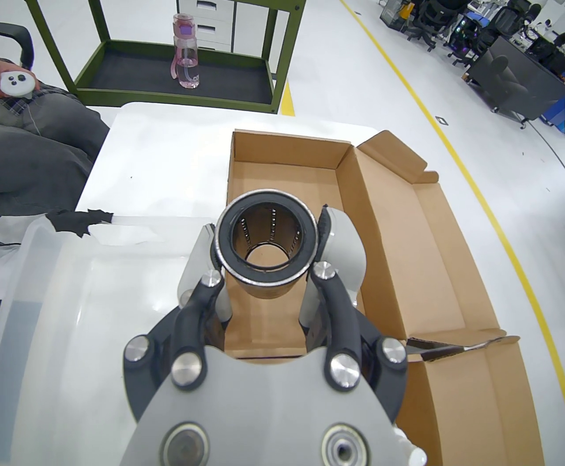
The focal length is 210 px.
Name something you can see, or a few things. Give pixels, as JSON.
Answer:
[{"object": "bearing", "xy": [266, 264]}]

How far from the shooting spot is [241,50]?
4.989 feet

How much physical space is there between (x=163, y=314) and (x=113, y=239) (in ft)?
0.371

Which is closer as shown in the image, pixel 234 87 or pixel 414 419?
pixel 414 419

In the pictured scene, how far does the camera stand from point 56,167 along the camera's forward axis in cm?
41.9

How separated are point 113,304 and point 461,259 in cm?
58.4

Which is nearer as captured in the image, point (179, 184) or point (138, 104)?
point (179, 184)

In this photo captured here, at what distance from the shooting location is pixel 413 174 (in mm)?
444

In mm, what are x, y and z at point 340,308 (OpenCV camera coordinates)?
(23, 30, 74)

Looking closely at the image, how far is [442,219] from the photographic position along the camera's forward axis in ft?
1.398

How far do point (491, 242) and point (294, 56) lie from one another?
7.218 feet

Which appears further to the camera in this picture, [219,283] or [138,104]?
[138,104]

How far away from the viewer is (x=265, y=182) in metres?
0.388

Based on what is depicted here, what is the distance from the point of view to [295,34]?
21.54 inches

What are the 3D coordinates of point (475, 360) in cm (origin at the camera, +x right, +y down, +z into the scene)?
(30.0, 20.5, 28.4)

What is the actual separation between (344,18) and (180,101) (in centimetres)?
347.6

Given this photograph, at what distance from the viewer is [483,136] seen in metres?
1.977

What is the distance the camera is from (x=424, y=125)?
5.830ft
